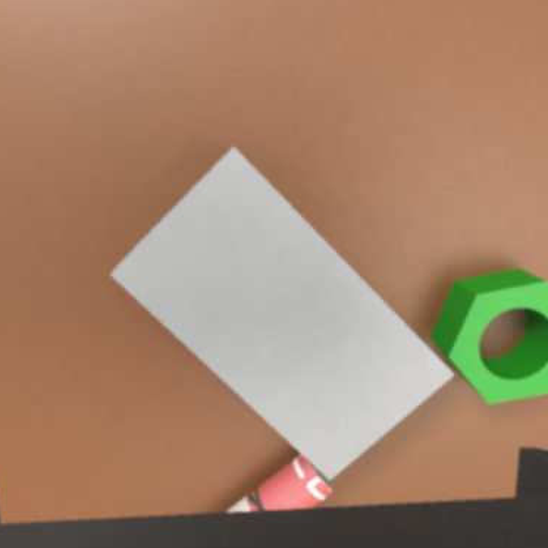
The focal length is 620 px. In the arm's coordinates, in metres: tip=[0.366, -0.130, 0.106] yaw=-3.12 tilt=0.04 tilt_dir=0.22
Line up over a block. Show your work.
Block: at (281, 316)
Spot straight below the gripper: (249, 381)
Gap right in the picture ≈ 0.008 m
Gap up in the picture ≈ 0.018 m
Picture right, in the arm's axes = (cos(yaw), sin(yaw)) = (cos(-3.12), sin(-3.12)) = (-1.000, -0.022)
Picture up, in the arm's axes = (-sin(yaw), cos(yaw)) = (0.022, -1.000)
Move = gap right × picture right + gap up × picture up = 0.008 × (-1.000, -0.022) + 0.018 × (0.022, -1.000) = (-0.008, -0.018) m
Target = tip + move = (0.366, -0.130) + (-0.008, -0.018) = (0.358, -0.148) m
Distance to move = √((-0.008)² + (-0.018)²) = 0.01970 m
Lined up to begin with (within 0.02 m)? 0.01970 < 0.02, so yes
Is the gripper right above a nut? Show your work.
Nut: at (535, 347)
Spot straight below the gripper: (249, 381)
Gap right in the picture ≈ 0.082 m
Gap up in the picture ≈ 0.001 m
Picture right, in the arm's axes = (cos(yaw), sin(yaw)) = (cos(-3.12), sin(-3.12)) = (-1.000, -0.022)
Picture up, in the arm's axes = (-sin(yaw), cos(yaw)) = (0.022, -1.000)
Move = gap right × picture right + gap up × picture up = 0.082 × (-1.000, -0.022) + 0.001 × (0.022, -1.000) = (-0.082, -0.003) m
Target = tip + move = (0.366, -0.130) + (-0.082, -0.003) = (0.284, -0.133) m
Distance to move = √((-0.082)² + (-0.003)²) = 0.082 m
Lined up (within 0.02 m)? 0.082 ≥ 0.02, so no
